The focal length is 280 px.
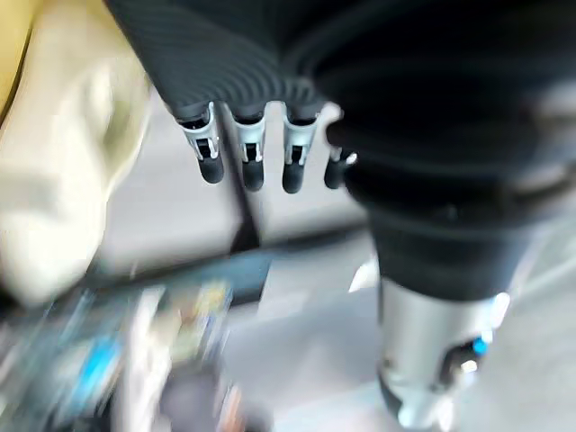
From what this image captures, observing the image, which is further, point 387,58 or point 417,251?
point 417,251

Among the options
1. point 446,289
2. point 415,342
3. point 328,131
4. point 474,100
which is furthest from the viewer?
point 415,342

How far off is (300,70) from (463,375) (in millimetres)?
188

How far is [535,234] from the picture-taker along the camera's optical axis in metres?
0.07

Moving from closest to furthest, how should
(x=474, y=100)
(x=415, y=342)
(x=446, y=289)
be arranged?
1. (x=474, y=100)
2. (x=446, y=289)
3. (x=415, y=342)

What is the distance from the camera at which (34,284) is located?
0.565 ft

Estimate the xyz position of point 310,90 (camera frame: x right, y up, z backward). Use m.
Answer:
(0.004, 0.036, -0.071)

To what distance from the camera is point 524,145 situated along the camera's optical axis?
0.245ft

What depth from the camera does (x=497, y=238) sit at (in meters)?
0.07

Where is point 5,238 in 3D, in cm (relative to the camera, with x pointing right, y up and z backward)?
(-16.6, -0.3, -15.9)

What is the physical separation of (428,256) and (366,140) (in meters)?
0.04

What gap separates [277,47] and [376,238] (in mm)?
69

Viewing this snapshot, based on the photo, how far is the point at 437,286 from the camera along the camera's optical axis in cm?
9.3

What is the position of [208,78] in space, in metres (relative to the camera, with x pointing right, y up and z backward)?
(-0.025, 0.045, -0.081)

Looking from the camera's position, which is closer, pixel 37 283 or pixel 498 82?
pixel 498 82

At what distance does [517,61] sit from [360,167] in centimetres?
3.5

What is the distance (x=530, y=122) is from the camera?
0.07 metres

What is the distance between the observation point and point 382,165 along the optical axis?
0.216 feet

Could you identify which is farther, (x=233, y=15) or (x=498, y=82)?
(x=233, y=15)

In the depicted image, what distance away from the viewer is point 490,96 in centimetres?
5.2

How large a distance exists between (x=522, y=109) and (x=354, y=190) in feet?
0.15

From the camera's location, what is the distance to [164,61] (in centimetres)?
7.6
